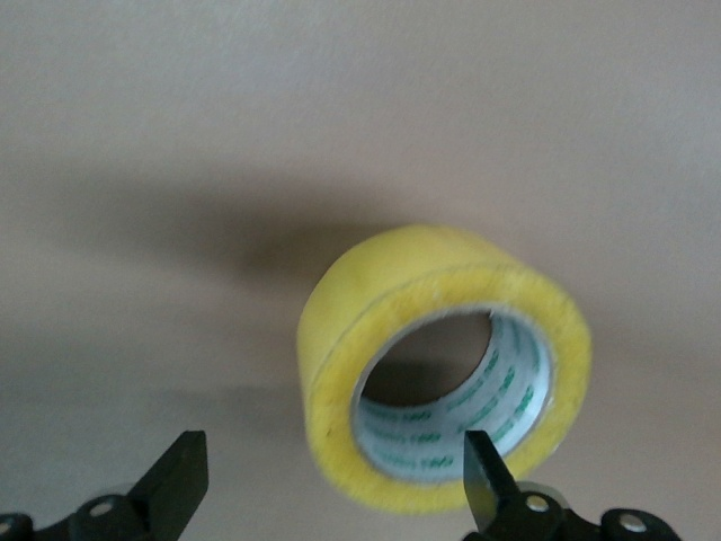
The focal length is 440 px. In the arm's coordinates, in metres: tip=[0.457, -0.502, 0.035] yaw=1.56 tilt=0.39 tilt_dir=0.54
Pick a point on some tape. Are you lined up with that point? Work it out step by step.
Tape: at (394, 457)
Where the gripper would land: (336, 440)
Gap right in the image ≈ 0.023 m
Gap up in the image ≈ -0.015 m
Image right, in the arm's axes = (cos(yaw), sin(yaw)) = (cos(1.56), sin(1.56)) = (0.011, 1.000)
Image up, in the arm's axes = (-sin(yaw), cos(yaw)) = (-1.000, 0.011)
Move = gap right × image right + gap up × image up = 0.023 × (0.011, 1.000) + (-0.015) × (-1.000, 0.011) = (0.015, 0.023) m
New position = tip + move = (0.457, -0.502) + (0.015, 0.023) = (0.472, -0.479) m
Distance to move = √(0.015² + 0.023²) = 0.027 m
Lined up (within 0.02 m)? 0.027 ≥ 0.02, so no
